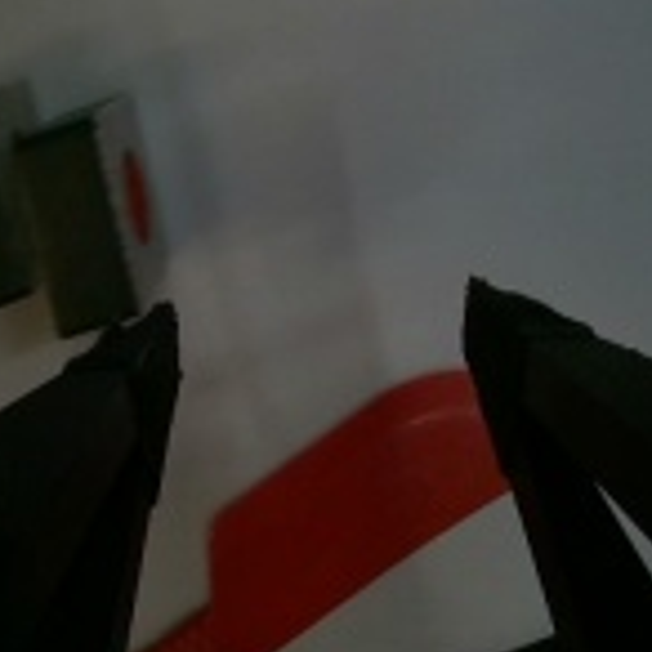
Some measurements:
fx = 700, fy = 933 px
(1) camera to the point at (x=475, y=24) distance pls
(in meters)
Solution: It's roughly 0.184 m from the lens.
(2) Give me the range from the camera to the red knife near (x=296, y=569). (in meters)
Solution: Estimated at 0.227 m.
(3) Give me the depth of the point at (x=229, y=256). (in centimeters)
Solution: Estimated at 19.9 cm.
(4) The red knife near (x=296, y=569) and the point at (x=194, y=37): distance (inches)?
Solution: They're about 5.0 in apart.
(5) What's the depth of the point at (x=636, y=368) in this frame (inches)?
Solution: That's 4.1 in.
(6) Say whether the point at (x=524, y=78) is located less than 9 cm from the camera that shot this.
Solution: No
